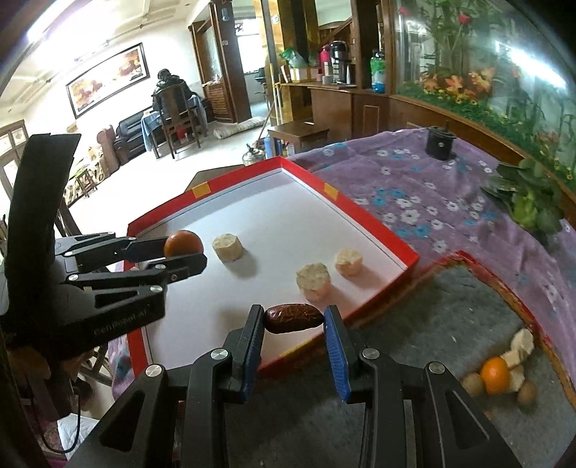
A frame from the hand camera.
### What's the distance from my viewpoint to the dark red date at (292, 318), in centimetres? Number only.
12

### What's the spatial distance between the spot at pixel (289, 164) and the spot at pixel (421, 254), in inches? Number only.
9

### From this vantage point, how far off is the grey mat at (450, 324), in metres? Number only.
0.15

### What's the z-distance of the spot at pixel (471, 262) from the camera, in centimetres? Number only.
19

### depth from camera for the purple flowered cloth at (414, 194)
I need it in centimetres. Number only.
28

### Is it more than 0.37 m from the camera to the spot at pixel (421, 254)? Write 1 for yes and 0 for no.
0

